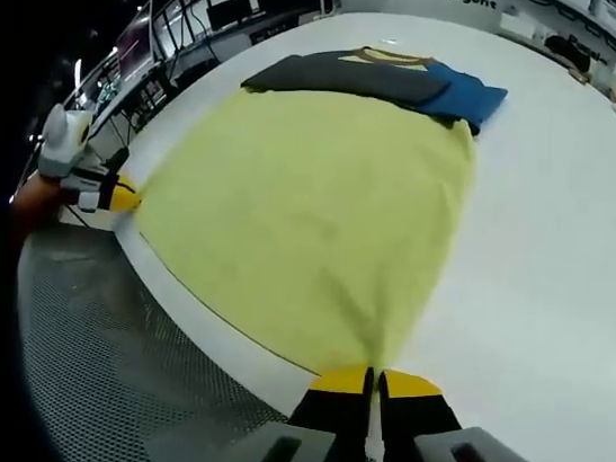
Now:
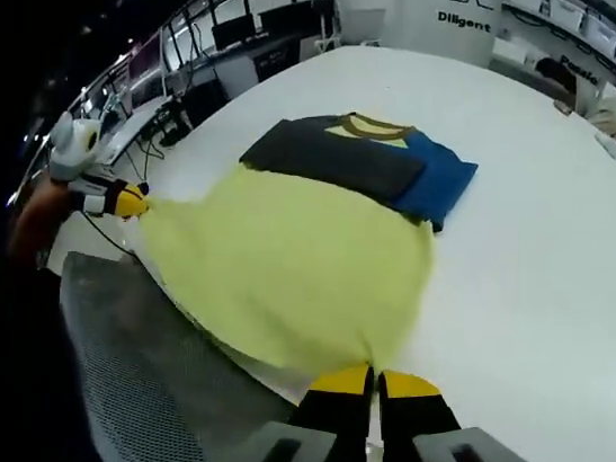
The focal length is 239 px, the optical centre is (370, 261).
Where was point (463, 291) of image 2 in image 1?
[520, 223]
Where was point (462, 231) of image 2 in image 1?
[505, 156]
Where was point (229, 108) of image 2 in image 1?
[225, 65]
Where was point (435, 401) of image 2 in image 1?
on the gripper
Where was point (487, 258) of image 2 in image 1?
[539, 189]
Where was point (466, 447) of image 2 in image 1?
on the gripper
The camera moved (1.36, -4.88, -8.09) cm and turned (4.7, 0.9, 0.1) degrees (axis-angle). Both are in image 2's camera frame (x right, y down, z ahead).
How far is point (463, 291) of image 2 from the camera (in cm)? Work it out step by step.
Match in image 1: (520, 223)
Lens distortion: too large to triangulate
Depth by eye ≈ 24.1 cm
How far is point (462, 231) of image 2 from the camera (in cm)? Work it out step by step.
Match in image 1: (505, 156)
Lens distortion: too large to triangulate
Depth by eye ≈ 27.6 cm
